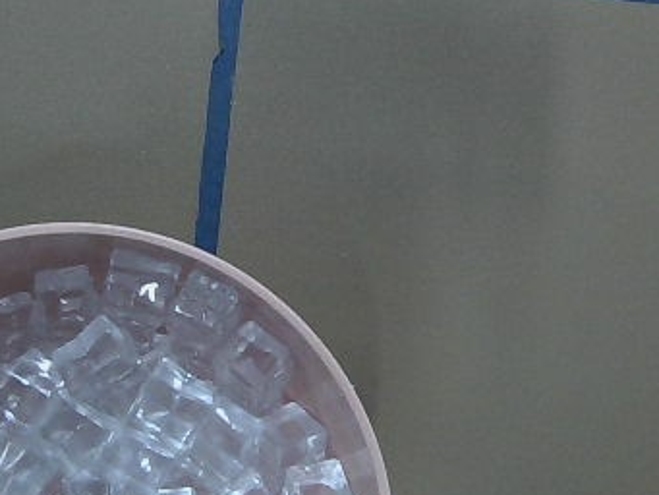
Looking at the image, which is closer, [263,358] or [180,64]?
[263,358]

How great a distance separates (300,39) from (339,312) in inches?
4.60

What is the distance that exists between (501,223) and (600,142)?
5.5 centimetres

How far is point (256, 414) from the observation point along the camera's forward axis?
0.33m

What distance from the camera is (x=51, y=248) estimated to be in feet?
0.96

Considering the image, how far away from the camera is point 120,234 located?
277 mm

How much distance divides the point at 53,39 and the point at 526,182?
210mm

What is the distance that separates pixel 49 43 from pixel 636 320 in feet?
0.90

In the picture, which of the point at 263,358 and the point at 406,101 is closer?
the point at 263,358

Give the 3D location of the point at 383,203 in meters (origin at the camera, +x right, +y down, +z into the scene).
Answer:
(0.023, -0.018, 0.381)

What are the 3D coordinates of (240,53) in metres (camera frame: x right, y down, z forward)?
(-0.038, -0.082, 0.377)

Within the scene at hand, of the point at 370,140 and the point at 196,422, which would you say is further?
the point at 370,140

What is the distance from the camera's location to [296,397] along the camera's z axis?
33.4 centimetres

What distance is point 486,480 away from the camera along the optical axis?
383mm

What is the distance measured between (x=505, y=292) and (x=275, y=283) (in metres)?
0.10

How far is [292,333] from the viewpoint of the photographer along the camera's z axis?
11.30 inches

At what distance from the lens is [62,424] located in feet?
1.03

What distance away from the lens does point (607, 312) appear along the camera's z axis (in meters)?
0.39

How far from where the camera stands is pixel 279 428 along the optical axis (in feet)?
1.08

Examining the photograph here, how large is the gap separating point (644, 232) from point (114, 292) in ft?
0.74

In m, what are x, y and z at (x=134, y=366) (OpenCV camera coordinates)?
(-0.070, 0.042, 0.316)
